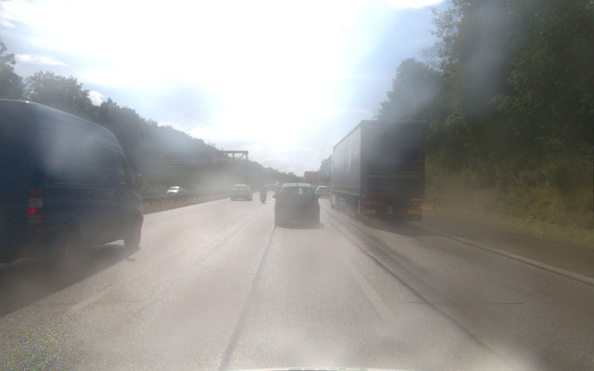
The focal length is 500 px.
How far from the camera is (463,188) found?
1432 inches

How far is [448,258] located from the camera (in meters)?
10.4

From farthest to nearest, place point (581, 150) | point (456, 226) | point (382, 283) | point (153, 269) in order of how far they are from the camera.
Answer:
point (581, 150), point (456, 226), point (153, 269), point (382, 283)

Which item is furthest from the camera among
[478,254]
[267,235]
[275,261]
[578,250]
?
[267,235]

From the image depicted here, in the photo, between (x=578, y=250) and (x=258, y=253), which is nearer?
(x=258, y=253)

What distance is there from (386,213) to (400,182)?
1.27 metres

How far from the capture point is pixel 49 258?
24.4 ft

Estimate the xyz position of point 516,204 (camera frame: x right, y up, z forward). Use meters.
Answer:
(11.02, -1.07, 25.61)

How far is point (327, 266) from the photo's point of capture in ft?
30.8

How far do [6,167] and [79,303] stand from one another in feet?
6.37

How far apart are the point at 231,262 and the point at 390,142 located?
11088 mm

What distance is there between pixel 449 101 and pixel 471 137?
15.7 feet

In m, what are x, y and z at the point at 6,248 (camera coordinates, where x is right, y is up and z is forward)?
(-3.74, -0.80, 6.34)

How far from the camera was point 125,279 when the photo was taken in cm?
795

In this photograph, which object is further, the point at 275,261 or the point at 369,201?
the point at 369,201

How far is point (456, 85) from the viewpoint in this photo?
37004 millimetres

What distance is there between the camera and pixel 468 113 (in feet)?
140

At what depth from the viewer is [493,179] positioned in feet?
108

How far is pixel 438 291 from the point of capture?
7.26 meters

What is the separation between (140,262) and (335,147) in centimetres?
2389

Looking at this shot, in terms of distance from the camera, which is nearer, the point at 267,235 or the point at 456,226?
the point at 267,235

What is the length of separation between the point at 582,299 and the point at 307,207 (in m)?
12.0

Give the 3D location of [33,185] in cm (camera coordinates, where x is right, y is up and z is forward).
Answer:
(-374, -4, 695)
